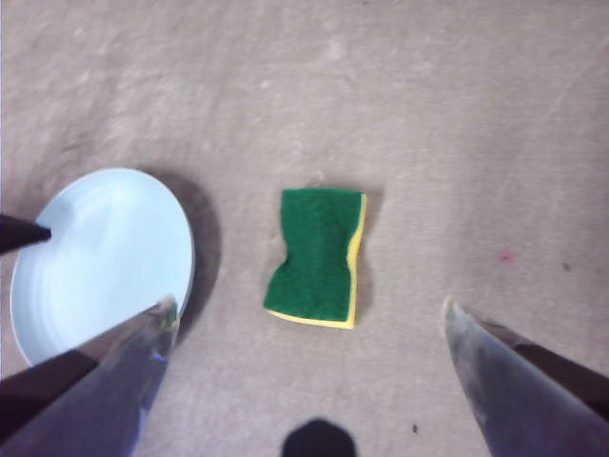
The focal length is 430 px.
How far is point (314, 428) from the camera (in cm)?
31.0
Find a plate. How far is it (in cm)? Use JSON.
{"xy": [100, 262], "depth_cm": 41.7}
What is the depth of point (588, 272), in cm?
28.4
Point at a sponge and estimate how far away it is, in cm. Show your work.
Location: (319, 253)
Endpoints: (307, 324), (324, 187)
Apparent span = √((324 − 307)² + (324 − 187)²) = 138 px
Real span ≈ 10.7 cm
Depth = focal length × real span / apparent span = 430 × 10.7 / 138 = 33.3 cm
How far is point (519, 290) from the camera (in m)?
0.29
